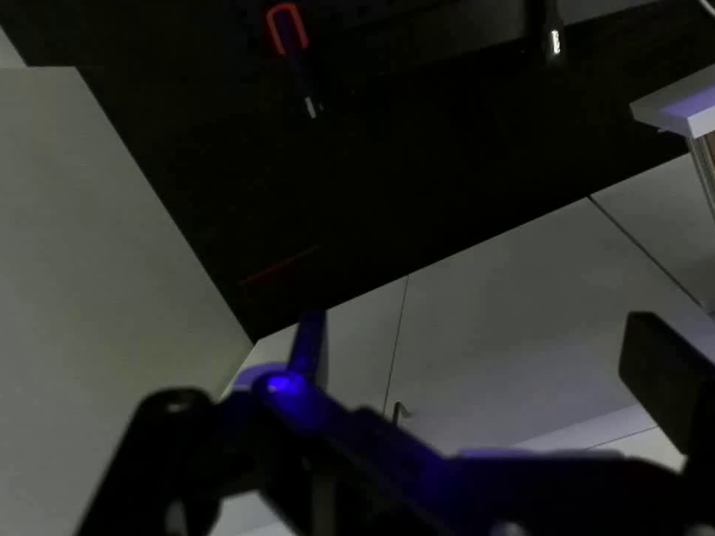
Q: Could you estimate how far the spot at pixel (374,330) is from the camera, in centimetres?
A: 104.5 cm.
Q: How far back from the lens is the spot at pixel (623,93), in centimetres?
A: 117.0 cm.
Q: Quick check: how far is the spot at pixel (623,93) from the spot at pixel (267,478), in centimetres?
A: 128.1 cm.
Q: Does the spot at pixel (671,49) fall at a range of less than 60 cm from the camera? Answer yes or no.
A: No.
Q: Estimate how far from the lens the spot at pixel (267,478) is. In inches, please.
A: 4.6 in.
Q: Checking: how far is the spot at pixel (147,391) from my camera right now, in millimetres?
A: 1031 mm.
